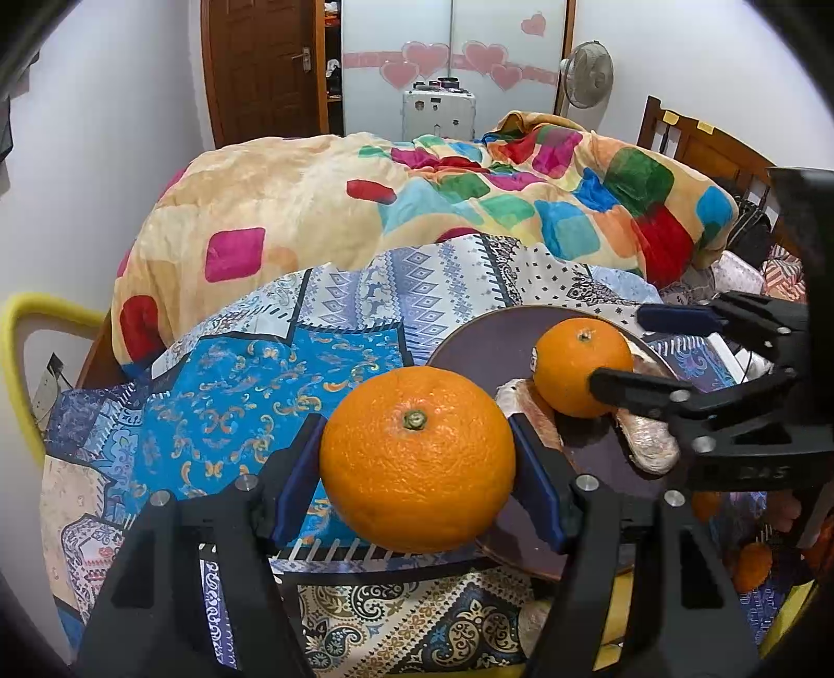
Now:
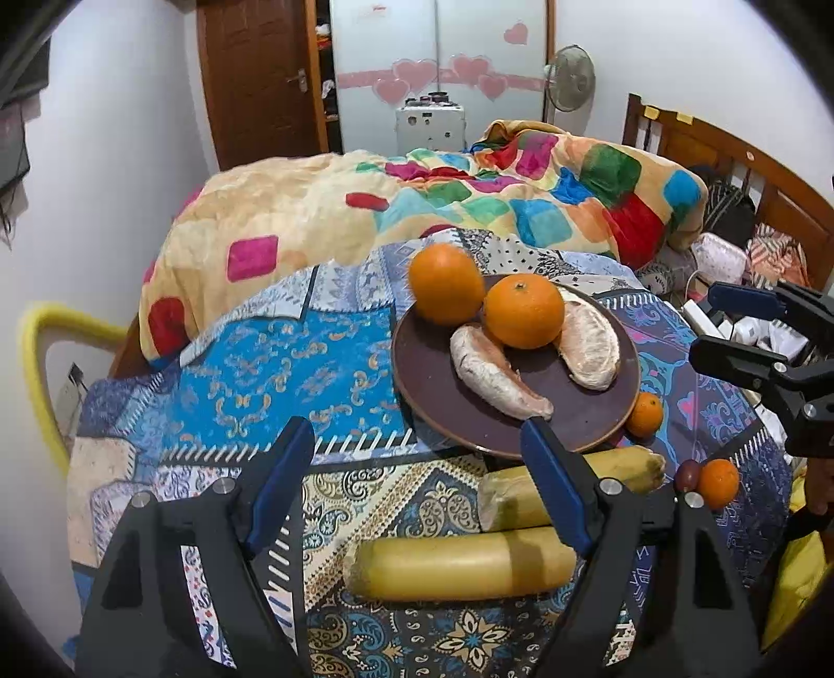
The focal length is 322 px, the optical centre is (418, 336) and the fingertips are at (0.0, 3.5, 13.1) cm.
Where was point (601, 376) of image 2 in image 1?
[665, 461]
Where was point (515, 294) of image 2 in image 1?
[577, 348]
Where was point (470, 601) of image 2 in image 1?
out of view
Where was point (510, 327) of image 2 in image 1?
[564, 389]
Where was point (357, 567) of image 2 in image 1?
out of view
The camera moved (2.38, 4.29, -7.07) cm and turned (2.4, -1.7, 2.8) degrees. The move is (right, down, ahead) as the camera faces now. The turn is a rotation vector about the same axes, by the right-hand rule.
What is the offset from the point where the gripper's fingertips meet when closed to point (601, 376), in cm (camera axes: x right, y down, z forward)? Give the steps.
In image 1: (665, 461)
Lens distortion: too large to triangulate
Depth ≈ 19.9 cm
Right of the camera ≈ 12.9 cm
Down from the camera ≈ 2.8 cm
Offset = (right, down, depth) − fingertips = (12.9, 2.8, 19.9) − (0.0, 3.5, 13.1) = (12.9, -0.7, 6.8) cm
Between the fingers? no
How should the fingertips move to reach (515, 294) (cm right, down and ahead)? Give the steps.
In image 1: (577, 348)
Lens distortion: too large to triangulate
Depth ≈ 22.2 cm
Right of the camera ≈ 7.0 cm
Down from the camera ≈ -3.0 cm
Offset = (right, down, depth) − fingertips = (7.0, -3.0, 22.2) − (0.0, 3.5, 13.1) = (7.0, -6.5, 9.1) cm
Between the fingers? no
